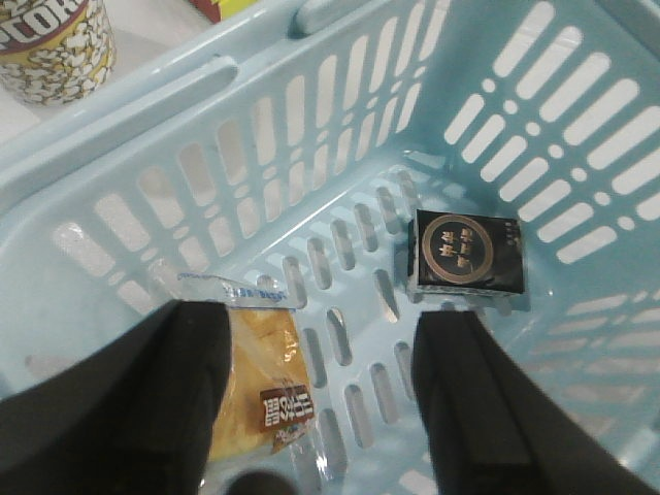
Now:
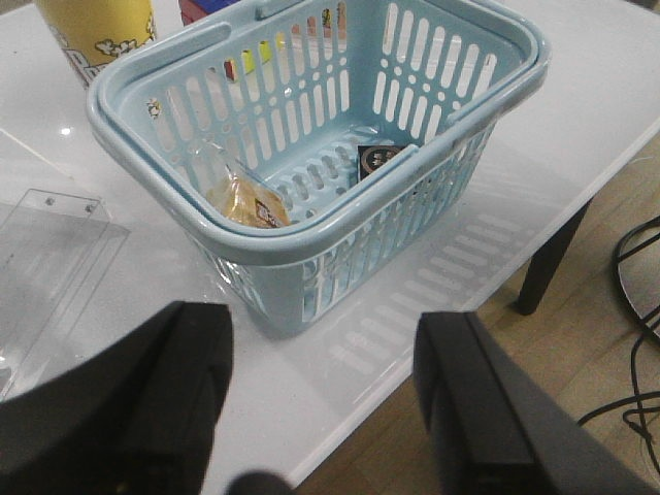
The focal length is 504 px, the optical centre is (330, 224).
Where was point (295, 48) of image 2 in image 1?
[351, 73]
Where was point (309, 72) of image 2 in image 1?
[364, 100]
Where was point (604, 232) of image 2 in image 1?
hidden
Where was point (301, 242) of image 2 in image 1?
out of view
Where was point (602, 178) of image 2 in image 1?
out of view
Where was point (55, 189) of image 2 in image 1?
out of view
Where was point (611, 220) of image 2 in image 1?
hidden
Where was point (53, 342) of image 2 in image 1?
out of view
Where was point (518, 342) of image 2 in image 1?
hidden
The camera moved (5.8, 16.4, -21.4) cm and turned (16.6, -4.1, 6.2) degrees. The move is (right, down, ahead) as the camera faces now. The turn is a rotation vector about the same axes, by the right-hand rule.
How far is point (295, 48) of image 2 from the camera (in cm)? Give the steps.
Match in image 1: (351, 73)
Lens distortion: small
Corrected for the turn = (351, 73) rotated by (-16.6, 4.1, -6.2) degrees = (378, 220)
Disparity in y = 220 - 48 = 172 px
Pixels from centre = 220 - 224 = -4 px
Depth = (focal length × move down - pixels from centre × move ahead) / disparity = (504 × 16.4 - (-4) × (-21.4)) / 172 = (8265.6 - 85.6) / 172 = 8180 / 172 = 47.6 cm
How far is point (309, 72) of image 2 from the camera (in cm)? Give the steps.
Match in image 1: (364, 100)
Lens distortion: small
Corrected for the turn = (364, 100) rotated by (-16.6, 4.1, -6.2) degrees = (394, 243)
Disparity in y = 243 - 72 = 171 px
Pixels from centre = 243 - 224 = 19 px
Depth = (focal length × move down - pixels from centre × move ahead) / disparity = (504 × 16.4 - 19 × (-21.4)) / 171 = (8265.6 - (-406.6)) / 171 = 8672.2 / 171 = 50.7 cm
